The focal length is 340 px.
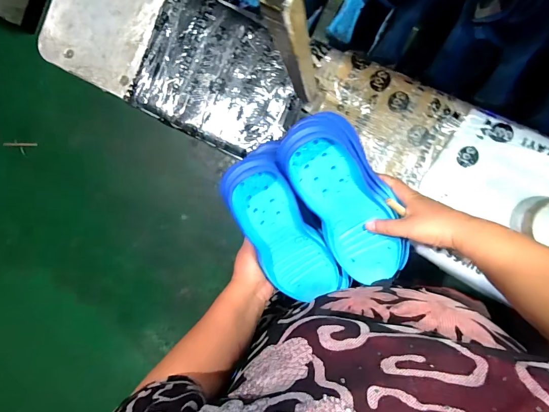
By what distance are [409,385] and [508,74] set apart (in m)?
0.588

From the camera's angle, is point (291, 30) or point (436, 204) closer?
point (291, 30)

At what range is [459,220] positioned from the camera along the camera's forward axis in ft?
1.303

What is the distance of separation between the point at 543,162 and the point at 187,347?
0.584 meters

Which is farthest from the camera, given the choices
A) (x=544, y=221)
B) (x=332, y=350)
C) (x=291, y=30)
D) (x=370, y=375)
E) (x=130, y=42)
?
(x=130, y=42)

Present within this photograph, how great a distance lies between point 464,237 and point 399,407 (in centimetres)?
24.0

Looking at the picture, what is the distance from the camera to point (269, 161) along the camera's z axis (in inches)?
15.94

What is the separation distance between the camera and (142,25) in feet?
2.062

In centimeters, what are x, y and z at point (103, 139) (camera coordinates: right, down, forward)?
(-72.1, -28.0, 140.4)

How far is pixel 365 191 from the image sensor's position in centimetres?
44.1

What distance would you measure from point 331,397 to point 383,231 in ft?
0.916

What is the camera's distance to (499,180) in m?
0.547

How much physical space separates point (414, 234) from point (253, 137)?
31.9 centimetres

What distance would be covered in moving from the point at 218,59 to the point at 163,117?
0.474 ft

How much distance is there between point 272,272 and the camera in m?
0.491

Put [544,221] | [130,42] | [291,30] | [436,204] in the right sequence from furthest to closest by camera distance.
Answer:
[130,42] → [544,221] → [436,204] → [291,30]

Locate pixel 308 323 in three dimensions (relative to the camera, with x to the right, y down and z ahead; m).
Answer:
(0.029, 0.098, 0.284)

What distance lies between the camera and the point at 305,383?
0.228 metres

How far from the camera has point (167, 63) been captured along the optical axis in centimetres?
61.7

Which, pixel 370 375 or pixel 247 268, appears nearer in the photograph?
pixel 370 375

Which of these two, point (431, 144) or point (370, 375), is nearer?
point (370, 375)

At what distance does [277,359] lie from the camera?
0.850ft

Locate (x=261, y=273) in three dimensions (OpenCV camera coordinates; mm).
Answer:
(-19, 98, 491)
